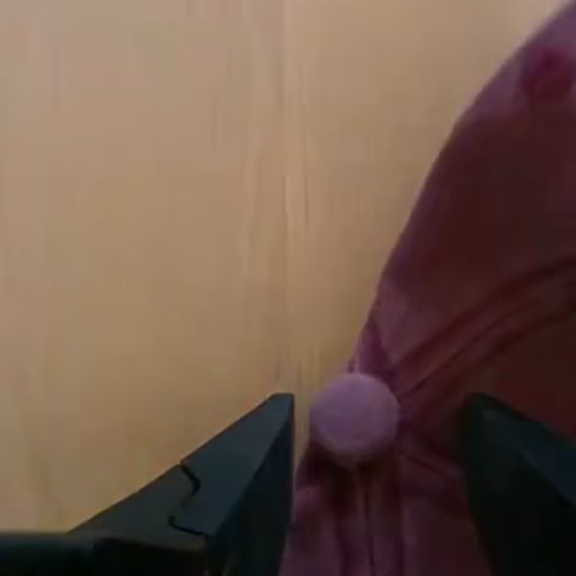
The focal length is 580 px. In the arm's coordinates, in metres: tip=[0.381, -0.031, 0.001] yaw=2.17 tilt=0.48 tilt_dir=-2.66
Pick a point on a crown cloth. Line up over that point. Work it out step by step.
Crown cloth: at (341, 530)
Spot straight below the gripper: (382, 420)
Offset right in the picture ≈ -0.008 m
Offset up in the picture ≈ -0.020 m
Picture right, in the arm's axes = (cos(yaw), sin(yaw)) = (cos(2.17), sin(2.17)) = (-0.564, 0.826)
Picture up, in the arm's axes = (-sin(yaw), cos(yaw)) = (-0.826, -0.564)
Move = offset right × picture right + offset up × picture up = -0.008 × (-0.564, 0.826) + (-0.020) × (-0.826, -0.564) = (0.021, 0.005) m
New position = tip + move = (0.381, -0.031) + (0.021, 0.005) = (0.402, -0.026) m
Distance to move = √(0.021² + 0.005²) = 0.022 m
Lined up to begin with (within 0.02 m)? 0.022 ≥ 0.02, so no
